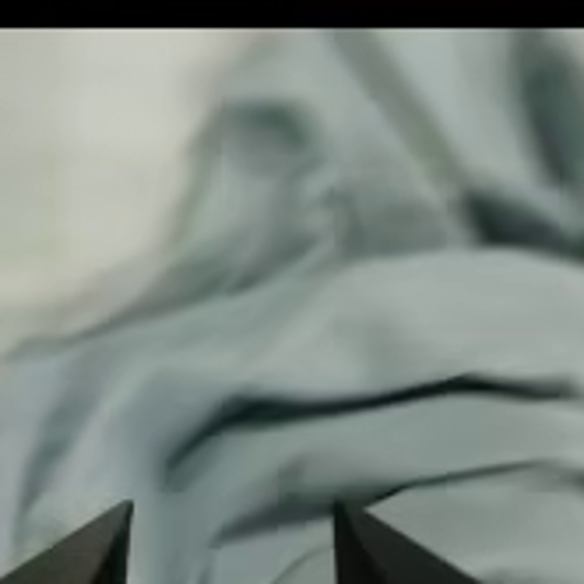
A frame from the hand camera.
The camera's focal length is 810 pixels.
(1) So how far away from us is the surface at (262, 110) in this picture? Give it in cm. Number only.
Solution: 34.1
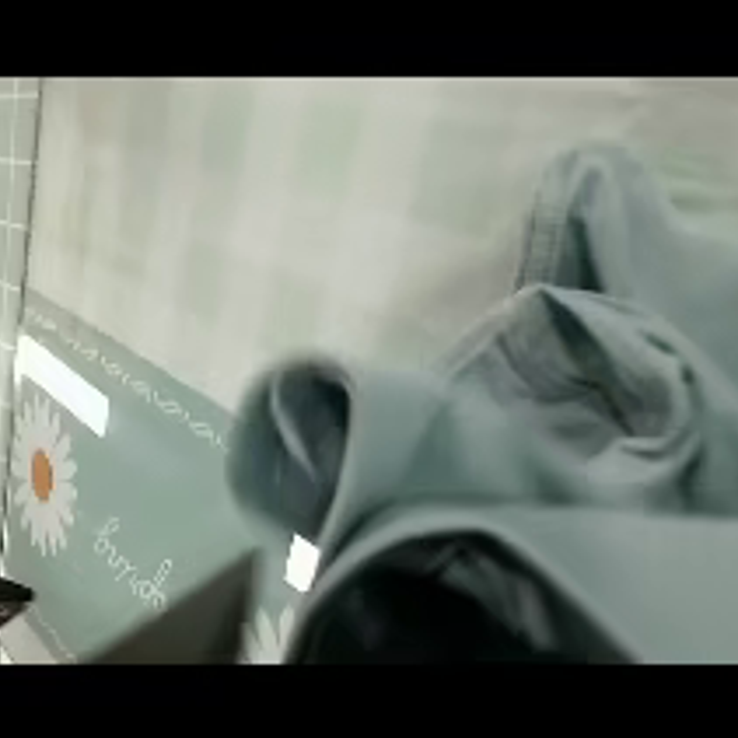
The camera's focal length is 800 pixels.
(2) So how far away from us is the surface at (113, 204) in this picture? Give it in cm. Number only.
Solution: 50.7
